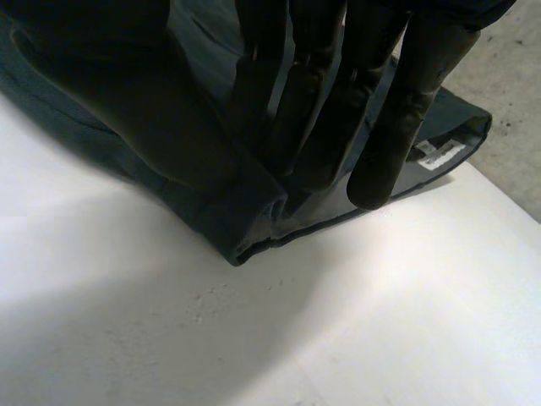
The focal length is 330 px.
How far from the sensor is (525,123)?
0.496 metres

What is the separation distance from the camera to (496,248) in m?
0.352

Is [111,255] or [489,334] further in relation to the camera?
[489,334]

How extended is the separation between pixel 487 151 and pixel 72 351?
0.604 metres

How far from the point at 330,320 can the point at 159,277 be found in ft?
0.364

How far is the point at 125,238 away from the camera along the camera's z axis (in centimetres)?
19.2

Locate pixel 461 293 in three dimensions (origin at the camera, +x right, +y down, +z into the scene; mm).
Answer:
(168, 80, 285)

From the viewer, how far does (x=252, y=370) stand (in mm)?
175

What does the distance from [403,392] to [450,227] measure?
19.6 centimetres

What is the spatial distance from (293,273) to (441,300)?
0.137 metres

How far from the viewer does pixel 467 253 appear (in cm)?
32.5

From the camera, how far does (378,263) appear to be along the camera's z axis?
0.271 meters

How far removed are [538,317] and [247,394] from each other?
0.295 metres

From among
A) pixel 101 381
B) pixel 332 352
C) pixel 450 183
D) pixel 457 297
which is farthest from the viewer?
pixel 450 183

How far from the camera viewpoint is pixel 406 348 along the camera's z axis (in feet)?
0.745

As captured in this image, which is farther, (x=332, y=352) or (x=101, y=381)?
(x=332, y=352)

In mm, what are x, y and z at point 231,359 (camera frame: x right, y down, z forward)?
(-19, 84, 175)

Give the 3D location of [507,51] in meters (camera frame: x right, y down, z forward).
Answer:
(0.363, -0.225, 0.499)

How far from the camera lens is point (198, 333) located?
0.580 ft

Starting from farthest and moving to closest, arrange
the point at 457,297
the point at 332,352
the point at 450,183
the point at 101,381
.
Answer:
the point at 450,183, the point at 457,297, the point at 332,352, the point at 101,381

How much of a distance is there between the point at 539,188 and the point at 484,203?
0.147 m

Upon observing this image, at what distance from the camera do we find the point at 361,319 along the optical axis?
0.747 ft

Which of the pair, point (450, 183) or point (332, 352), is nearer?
point (332, 352)
